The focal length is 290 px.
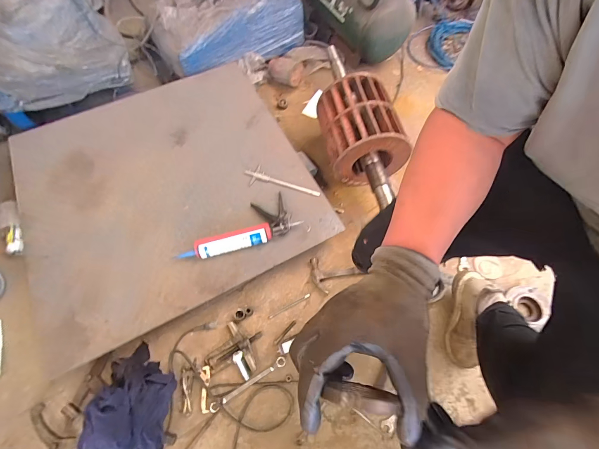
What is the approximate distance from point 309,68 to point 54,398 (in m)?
1.644

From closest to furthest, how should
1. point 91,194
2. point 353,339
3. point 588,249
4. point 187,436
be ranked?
point 353,339 < point 588,249 < point 187,436 < point 91,194

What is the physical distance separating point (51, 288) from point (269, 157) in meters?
0.846

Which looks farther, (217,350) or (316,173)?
(316,173)

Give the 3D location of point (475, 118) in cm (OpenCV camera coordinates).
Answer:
(19.0, -11.4, 31.6)

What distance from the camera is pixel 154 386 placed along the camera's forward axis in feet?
2.531

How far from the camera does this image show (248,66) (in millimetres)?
1360

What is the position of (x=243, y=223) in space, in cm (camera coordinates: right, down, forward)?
(-19.3, -0.5, 101.7)

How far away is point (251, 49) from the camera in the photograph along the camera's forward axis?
54.57 inches

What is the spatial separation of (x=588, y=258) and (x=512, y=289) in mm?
643

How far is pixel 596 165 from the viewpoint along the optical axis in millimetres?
259

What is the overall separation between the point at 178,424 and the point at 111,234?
0.643 meters

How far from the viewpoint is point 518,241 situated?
1.610 feet

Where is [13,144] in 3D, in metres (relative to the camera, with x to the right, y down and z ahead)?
(-1.108, -0.309, 1.130)

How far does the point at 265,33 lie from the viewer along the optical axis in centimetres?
135.0

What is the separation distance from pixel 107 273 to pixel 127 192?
0.303 meters

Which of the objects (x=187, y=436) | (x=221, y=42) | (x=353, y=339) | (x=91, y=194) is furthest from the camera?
(x=221, y=42)

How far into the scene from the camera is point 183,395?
86.5 cm

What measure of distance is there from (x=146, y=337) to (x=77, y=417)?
0.797 feet

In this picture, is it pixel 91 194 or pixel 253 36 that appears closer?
pixel 91 194

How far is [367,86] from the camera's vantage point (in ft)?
3.657

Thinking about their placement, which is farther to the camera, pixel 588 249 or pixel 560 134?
pixel 588 249

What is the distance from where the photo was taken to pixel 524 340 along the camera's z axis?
0.643 metres
